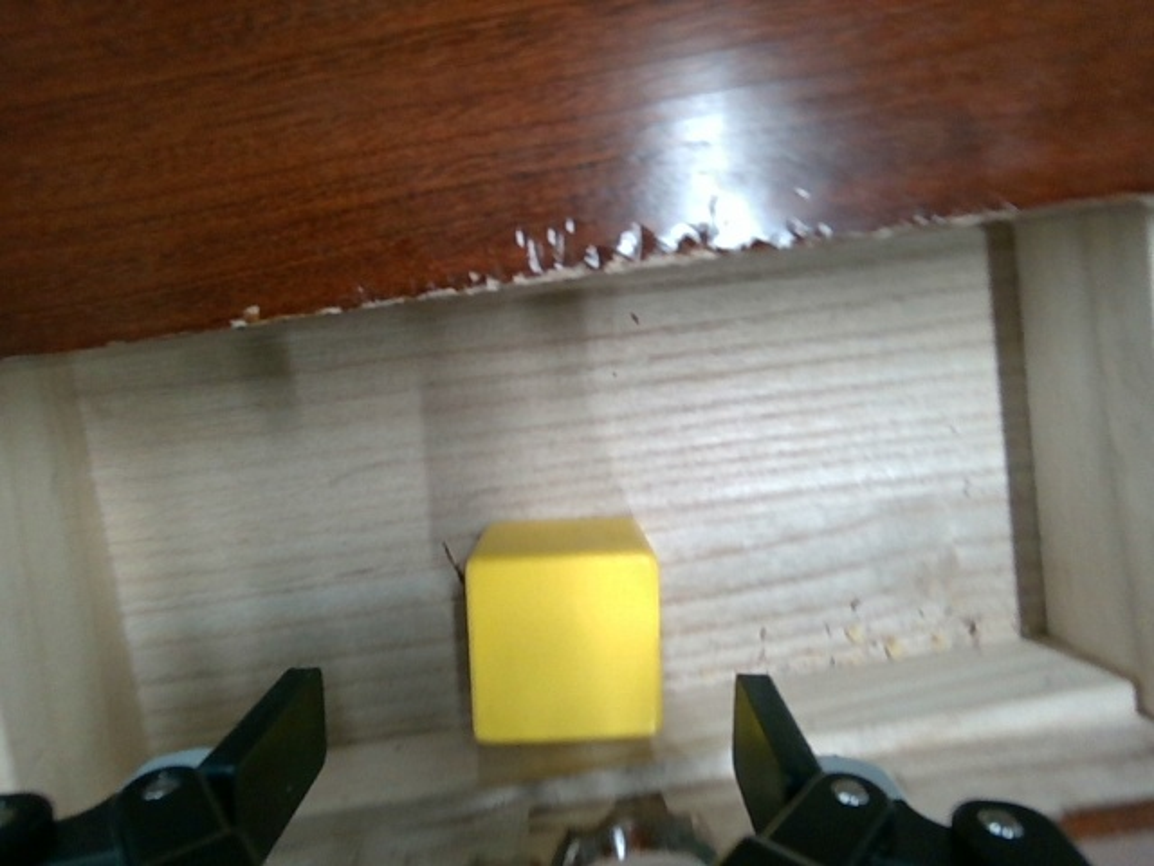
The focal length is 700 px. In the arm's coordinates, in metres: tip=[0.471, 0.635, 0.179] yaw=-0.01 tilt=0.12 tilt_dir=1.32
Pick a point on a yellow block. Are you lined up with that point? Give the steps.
Yellow block: pixel (563, 596)
Where the gripper would land: (536, 672)
Error right in the image ≈ 0.007 m
Error up in the image ≈ 0.019 m
Image right, in the arm's axes = (cos(yaw), sin(yaw)) = (cos(-0.01), sin(-0.01)) = (1.000, -0.010)
Image up, in the arm's axes = (-sin(yaw), cos(yaw)) = (0.010, 1.000)
Move = error right · image right + error up · image up = 0.007 · (1.000, -0.010) + 0.019 · (0.010, 1.000) = (0.007, 0.019) m
New position = tip + move = (0.471, 0.635) + (0.007, 0.019) = (0.478, 0.654) m
Distance to move = √(0.007² + 0.019²) = 0.02025 m
Lined up (within 0.02 m)? 0.02025 ≥ 0.02, so no
